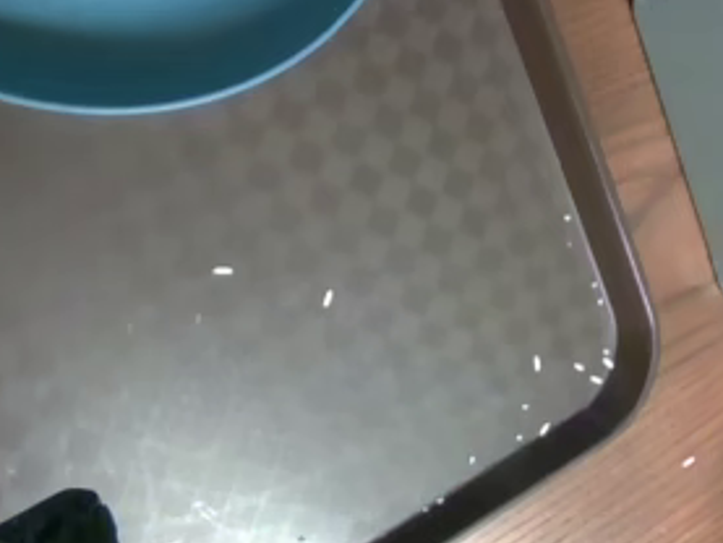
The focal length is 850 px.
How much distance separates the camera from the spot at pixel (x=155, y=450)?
Approx. 332 mm
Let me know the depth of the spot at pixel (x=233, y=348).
Approx. 334 mm
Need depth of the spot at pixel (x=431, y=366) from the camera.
Approx. 358 mm
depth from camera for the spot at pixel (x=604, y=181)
Approx. 358 mm
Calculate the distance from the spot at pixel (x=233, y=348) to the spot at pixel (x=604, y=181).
Approx. 168 mm
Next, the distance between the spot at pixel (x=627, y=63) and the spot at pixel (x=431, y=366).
Approx. 162 mm
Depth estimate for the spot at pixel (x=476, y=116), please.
Approx. 348 mm
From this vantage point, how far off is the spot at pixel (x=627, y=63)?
Approx. 368 mm
